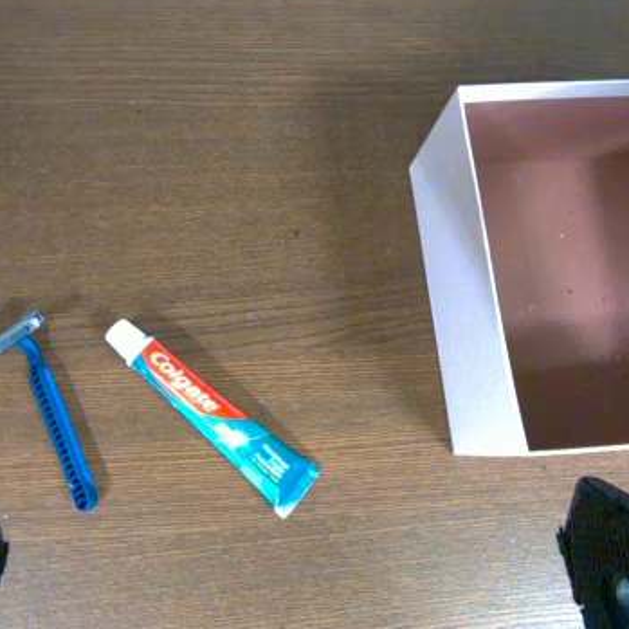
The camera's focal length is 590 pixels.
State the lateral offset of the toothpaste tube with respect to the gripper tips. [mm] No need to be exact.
4 mm to the left.
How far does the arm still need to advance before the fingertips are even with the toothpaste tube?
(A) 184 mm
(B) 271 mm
A
